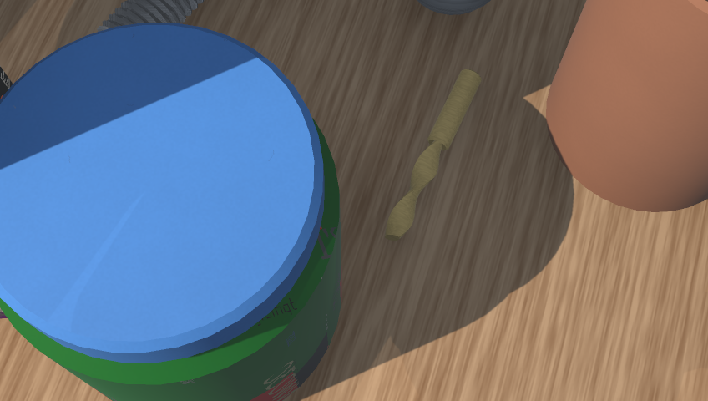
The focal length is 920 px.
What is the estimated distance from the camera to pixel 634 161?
0.28 metres

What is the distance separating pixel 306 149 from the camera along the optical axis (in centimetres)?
21.1

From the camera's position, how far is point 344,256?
0.31 m

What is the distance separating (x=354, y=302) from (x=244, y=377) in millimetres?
78

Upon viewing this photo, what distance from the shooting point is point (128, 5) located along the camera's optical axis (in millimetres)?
318

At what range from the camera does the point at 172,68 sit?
0.719 ft

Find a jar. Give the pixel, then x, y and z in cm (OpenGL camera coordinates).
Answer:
(169, 217), at (-4.1, -0.4, -20.5)

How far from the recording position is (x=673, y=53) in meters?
0.23

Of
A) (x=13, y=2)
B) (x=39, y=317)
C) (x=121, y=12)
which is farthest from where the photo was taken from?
(x=13, y=2)

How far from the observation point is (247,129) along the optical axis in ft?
0.70

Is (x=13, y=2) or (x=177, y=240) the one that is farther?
(x=13, y=2)

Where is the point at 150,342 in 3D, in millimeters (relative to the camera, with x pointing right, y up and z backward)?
(-43, -30, -196)

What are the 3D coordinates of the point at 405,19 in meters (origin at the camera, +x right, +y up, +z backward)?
(0.019, 0.067, -0.342)

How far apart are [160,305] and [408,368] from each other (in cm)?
11.8

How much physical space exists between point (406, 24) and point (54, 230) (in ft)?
0.58

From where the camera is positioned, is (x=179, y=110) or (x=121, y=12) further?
(x=121, y=12)

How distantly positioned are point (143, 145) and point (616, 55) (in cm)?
13.1

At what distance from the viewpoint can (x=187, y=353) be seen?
0.670ft
